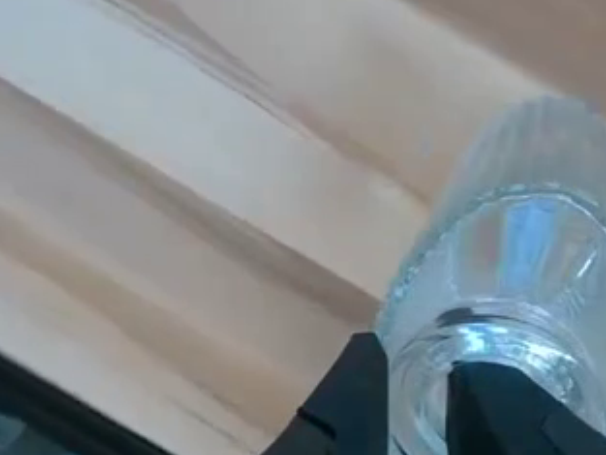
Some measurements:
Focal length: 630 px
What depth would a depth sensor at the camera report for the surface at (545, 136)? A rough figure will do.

It's roughly 19 cm from the lens.

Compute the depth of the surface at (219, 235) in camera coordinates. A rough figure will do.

About 22 cm.

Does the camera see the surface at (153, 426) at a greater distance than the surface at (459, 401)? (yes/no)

Yes

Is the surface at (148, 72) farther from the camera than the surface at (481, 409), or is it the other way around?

The surface at (148, 72) is farther.

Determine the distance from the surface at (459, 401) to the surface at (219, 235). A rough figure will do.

roughly 15 cm

